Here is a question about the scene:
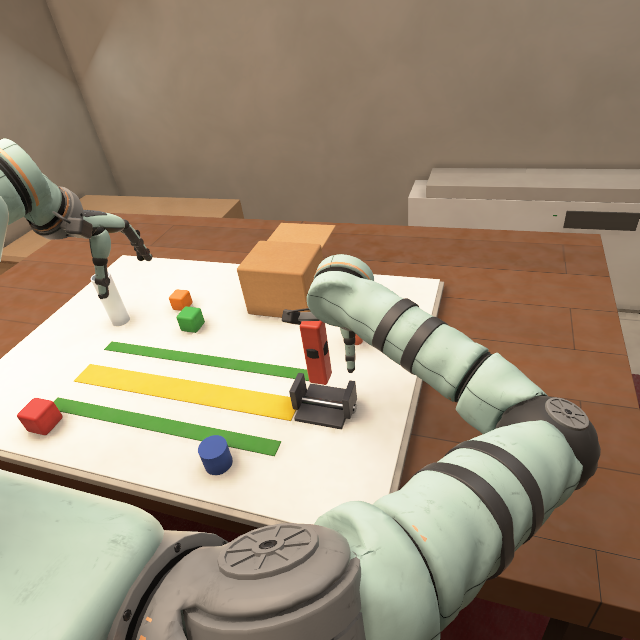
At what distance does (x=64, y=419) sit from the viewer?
37.61 inches

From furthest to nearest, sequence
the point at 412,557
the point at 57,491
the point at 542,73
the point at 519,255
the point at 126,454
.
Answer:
the point at 542,73, the point at 519,255, the point at 126,454, the point at 57,491, the point at 412,557

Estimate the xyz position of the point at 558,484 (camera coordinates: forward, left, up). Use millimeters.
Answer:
(392, -191, -132)

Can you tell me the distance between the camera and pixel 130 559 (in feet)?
0.88

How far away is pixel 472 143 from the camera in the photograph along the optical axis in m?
2.19

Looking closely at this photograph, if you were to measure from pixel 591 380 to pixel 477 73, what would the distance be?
158.0cm

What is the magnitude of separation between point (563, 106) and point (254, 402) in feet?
6.06

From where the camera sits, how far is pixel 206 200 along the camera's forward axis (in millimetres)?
2467

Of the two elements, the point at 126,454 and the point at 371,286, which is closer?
the point at 371,286

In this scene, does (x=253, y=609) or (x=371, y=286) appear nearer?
(x=253, y=609)

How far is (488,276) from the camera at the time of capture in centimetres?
121.2

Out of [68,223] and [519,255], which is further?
[519,255]

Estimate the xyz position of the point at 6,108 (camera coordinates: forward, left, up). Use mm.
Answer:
(2263, 1448, 977)

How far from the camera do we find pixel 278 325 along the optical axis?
1114 millimetres

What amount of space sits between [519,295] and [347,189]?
1539 mm

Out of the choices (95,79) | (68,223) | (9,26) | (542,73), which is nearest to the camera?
(68,223)

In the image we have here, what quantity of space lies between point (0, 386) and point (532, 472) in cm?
109.1

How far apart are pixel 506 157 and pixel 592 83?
1.336 feet

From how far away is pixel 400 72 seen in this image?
2.10 metres

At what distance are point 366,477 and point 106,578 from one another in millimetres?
562

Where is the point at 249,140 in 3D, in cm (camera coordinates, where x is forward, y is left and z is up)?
(251.5, 36.2, 92.1)

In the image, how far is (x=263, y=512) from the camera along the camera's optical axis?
0.75 metres

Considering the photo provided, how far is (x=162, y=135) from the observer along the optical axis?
8.717 ft
